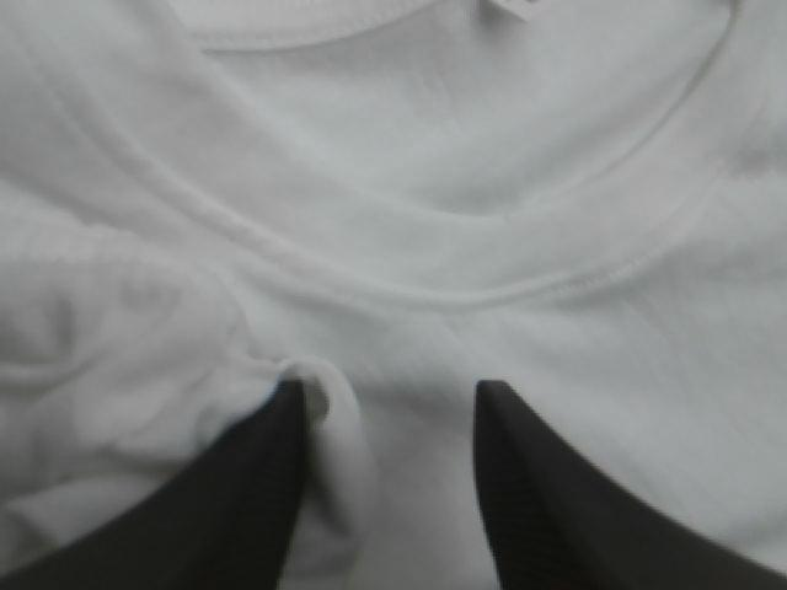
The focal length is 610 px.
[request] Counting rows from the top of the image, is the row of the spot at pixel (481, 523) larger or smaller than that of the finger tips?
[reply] The row number is larger for the spot at pixel (481, 523).
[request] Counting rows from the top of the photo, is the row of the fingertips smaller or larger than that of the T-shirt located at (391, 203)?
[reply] The row number is larger for the fingertips.
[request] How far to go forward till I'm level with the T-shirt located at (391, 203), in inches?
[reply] That'd be 1.3 in.
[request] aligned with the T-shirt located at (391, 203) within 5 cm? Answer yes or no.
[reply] Yes
